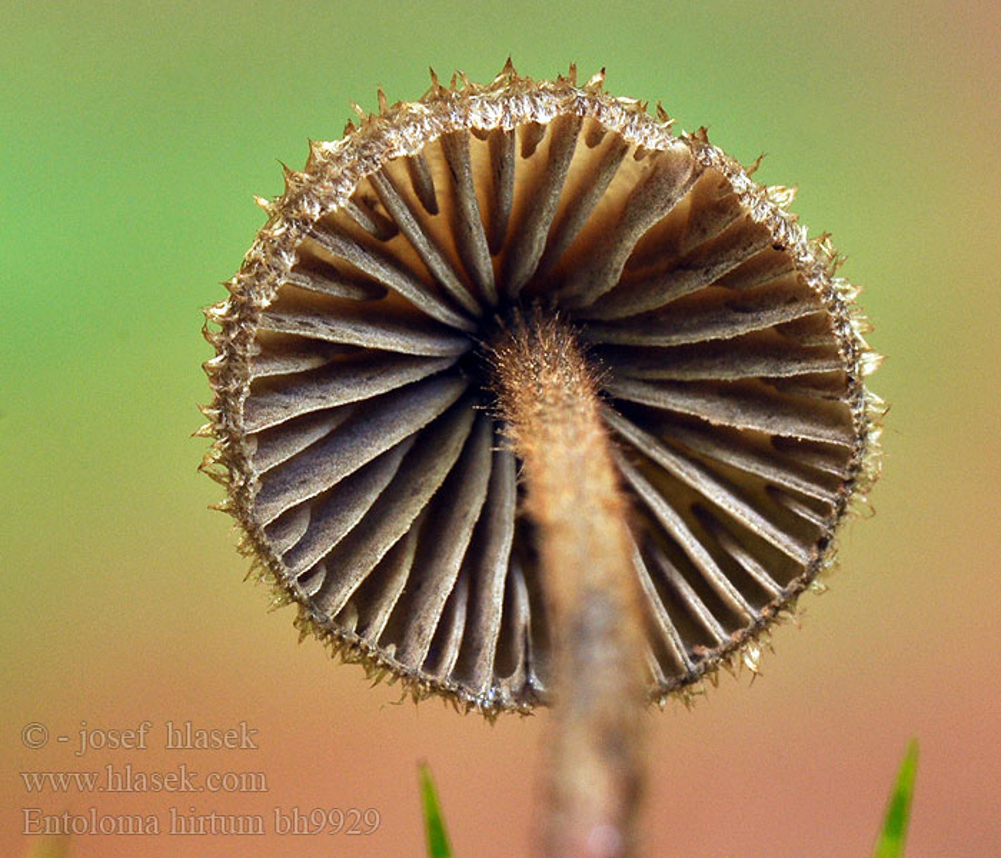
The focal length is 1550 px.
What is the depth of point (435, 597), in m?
0.04
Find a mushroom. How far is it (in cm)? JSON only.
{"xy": [425, 385], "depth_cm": 4.3}
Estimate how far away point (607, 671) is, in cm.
2.9
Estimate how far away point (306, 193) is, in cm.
3.7
